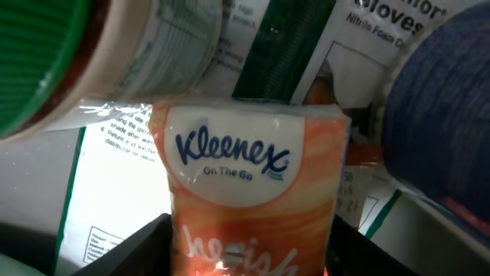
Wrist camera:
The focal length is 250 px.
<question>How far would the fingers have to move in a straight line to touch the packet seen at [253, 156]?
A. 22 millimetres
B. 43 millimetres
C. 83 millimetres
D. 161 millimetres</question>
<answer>B. 43 millimetres</answer>
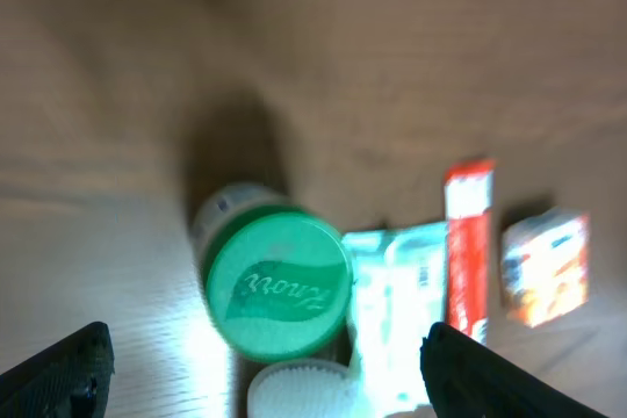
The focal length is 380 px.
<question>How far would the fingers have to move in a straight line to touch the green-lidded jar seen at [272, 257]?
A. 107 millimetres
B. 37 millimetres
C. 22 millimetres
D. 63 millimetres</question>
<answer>D. 63 millimetres</answer>
